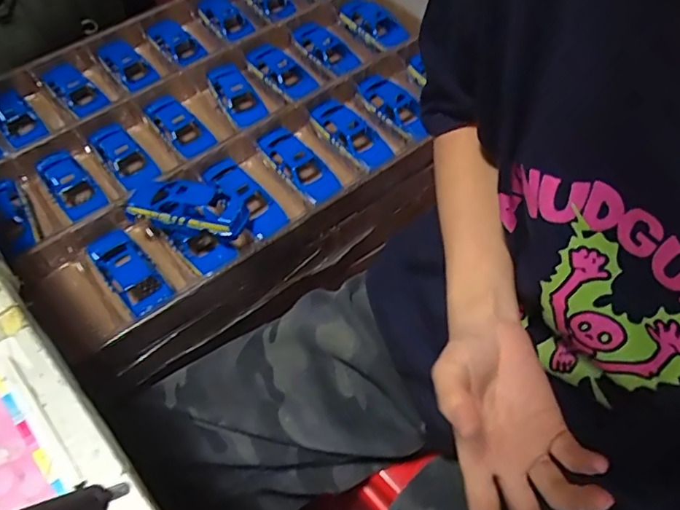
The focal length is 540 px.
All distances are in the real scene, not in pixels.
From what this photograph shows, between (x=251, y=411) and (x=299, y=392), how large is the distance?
53 mm

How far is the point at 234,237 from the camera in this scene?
1.891 feet

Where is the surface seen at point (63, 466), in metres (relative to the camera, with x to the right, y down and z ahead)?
(-0.142, 0.109, 0.275)

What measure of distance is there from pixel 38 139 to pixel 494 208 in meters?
0.563

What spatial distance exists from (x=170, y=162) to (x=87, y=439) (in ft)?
1.405

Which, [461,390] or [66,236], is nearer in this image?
[461,390]

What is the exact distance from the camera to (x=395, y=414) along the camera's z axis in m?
0.500

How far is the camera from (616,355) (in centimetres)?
32.2

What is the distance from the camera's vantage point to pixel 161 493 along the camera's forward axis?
0.590 meters

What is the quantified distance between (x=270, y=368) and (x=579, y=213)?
0.347 m

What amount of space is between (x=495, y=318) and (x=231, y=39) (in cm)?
65.9

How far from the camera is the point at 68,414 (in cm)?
29.1

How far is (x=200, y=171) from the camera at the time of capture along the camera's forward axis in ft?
2.119

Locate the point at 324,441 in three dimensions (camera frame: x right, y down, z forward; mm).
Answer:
(-15, 180, 515)

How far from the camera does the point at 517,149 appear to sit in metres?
0.312

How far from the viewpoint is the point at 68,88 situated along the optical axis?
2.393 ft

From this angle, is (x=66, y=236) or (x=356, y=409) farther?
(x=66, y=236)

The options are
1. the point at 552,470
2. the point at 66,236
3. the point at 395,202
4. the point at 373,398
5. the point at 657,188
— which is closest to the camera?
the point at 657,188

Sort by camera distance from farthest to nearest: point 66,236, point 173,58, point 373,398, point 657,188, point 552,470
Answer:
point 173,58, point 66,236, point 373,398, point 552,470, point 657,188

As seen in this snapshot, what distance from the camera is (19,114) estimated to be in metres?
0.686

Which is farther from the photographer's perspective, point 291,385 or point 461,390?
point 291,385

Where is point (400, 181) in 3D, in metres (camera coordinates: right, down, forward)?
(0.076, -0.092, 0.674)

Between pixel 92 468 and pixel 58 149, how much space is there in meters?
0.512
